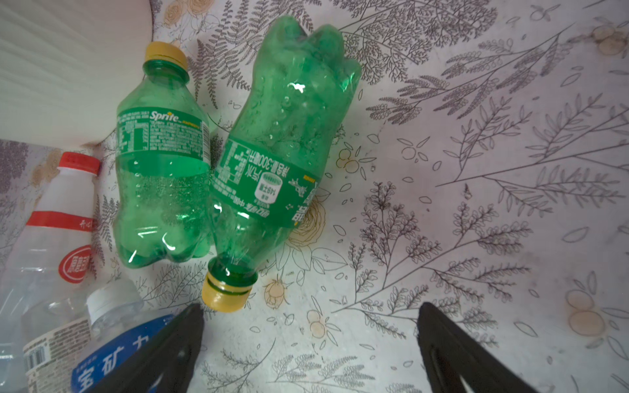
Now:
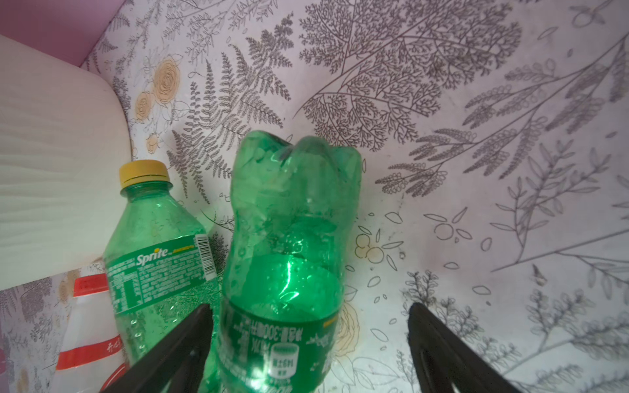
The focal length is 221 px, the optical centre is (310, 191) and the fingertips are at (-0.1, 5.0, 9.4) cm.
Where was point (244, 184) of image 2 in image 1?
[266, 56]
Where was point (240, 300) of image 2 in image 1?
[244, 137]
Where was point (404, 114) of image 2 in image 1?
[401, 59]
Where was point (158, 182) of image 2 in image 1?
[178, 68]
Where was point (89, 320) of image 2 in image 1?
[69, 192]
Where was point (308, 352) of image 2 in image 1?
[287, 191]
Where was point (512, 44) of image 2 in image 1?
[488, 22]
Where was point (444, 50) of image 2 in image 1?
[441, 17]
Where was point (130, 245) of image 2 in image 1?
[146, 103]
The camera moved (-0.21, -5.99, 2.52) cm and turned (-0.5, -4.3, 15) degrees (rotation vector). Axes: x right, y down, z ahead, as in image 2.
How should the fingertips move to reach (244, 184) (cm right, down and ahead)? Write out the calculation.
Same point in image 1: (266, 56)
Lens distortion: small, but non-square pixels can throw off triangulation
Depth by eye ≈ 9.0 cm
Right of the camera = (x − centre x) × depth ÷ focal length = (244 − 310) × 9.0 ÷ 221 = -2.7 cm
Down from the camera = (y − centre y) × depth ÷ focal length = (184 − 191) × 9.0 ÷ 221 = -0.3 cm
Offset = (right, down, depth) − fingertips = (-2.7, -0.3, 9.0) − (-0.1, 5.0, 9.4) = (-2.6, -5.3, -0.4) cm
Between the fingers? no
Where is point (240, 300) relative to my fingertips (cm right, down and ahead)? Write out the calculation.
Same point in image 1: (244, 137)
Lens distortion: small, but non-square pixels can throw off triangulation
Depth by eye ≈ 8.9 cm
Right of the camera ≈ -2.8 cm
Down from the camera ≈ 4.2 cm
Offset = (right, down, depth) − fingertips = (-2.8, 4.2, 8.9) − (-0.1, 5.0, 9.4) = (-2.7, -0.8, -0.5) cm
Between the fingers? maybe
